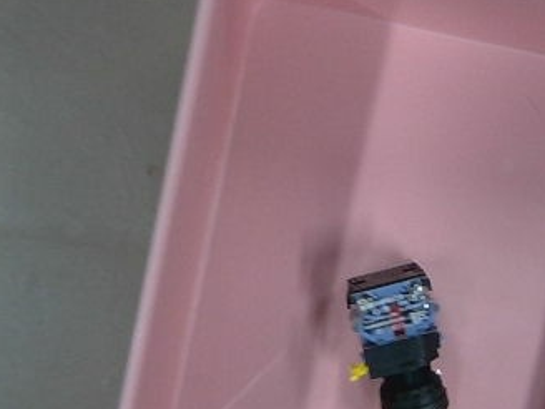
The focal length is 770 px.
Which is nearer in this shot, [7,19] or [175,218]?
[175,218]

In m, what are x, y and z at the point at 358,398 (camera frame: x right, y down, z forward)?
(0.039, 0.088, 0.351)

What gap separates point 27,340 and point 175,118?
118 mm

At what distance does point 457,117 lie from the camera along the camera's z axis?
335mm

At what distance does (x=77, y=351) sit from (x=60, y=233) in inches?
2.09

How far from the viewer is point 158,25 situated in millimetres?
333

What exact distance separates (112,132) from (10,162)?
46 mm

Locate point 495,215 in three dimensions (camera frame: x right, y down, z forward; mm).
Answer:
(100, 5, 340)

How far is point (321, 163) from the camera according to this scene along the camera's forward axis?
1.108 ft

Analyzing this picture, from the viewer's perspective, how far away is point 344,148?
0.34 metres

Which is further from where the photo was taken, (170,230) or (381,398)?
(381,398)

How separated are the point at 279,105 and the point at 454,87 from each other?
77mm

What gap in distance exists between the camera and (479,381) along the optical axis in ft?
1.15

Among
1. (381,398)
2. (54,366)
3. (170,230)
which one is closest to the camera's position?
(170,230)

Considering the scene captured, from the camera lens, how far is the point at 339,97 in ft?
1.10

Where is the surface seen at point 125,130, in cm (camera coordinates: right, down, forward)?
(-6.3, -3.2, 33.9)

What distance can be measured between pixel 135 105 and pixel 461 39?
0.474 feet

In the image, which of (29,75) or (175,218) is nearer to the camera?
(175,218)

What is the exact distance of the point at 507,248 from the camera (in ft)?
1.12

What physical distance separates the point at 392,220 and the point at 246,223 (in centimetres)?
6.5

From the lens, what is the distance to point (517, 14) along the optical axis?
26.4 cm

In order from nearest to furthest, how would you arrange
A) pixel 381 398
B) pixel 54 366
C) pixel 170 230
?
pixel 170 230, pixel 381 398, pixel 54 366

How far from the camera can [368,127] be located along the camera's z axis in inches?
13.22
